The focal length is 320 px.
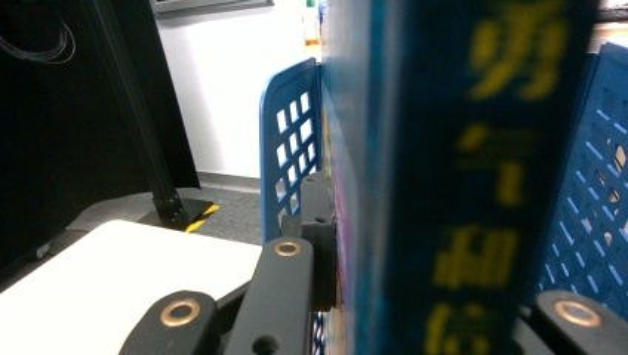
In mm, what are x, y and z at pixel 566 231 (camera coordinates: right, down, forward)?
(152, 33, 191)

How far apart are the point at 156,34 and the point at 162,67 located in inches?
4.97

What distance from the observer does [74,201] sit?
1493mm

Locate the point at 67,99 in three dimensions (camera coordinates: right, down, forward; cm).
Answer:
(-102.3, -32.3, 132.9)

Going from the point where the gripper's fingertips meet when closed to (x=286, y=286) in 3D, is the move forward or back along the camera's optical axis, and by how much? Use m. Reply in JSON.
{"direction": "back", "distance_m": 0.043}

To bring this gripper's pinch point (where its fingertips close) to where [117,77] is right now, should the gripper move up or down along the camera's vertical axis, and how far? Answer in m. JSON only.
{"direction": "up", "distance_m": 0.413}

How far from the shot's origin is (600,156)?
0.160 metres

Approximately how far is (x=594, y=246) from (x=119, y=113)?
1.628 metres

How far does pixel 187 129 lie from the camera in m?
1.773

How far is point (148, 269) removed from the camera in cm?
45.0

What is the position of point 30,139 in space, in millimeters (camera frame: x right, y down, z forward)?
(-1114, -148, 1258)

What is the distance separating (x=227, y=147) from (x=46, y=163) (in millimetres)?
776

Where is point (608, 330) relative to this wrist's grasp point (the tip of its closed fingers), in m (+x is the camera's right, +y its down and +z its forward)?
(0.046, 0.022, -0.053)

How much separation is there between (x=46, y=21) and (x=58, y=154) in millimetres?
530

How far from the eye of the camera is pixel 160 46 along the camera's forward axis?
1.305 metres

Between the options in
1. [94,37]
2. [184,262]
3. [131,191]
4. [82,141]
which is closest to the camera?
[184,262]

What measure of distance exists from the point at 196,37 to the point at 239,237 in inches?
37.15

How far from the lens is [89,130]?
1.421m

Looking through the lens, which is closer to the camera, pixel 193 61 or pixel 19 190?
pixel 19 190

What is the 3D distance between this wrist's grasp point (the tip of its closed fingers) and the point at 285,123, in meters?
0.103

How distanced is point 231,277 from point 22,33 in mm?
1350

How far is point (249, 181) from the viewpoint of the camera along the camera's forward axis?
1792mm

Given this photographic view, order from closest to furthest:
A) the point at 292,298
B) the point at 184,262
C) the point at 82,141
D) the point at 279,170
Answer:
the point at 292,298, the point at 279,170, the point at 184,262, the point at 82,141

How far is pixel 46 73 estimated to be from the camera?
1.251m

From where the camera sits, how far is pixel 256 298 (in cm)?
6.5
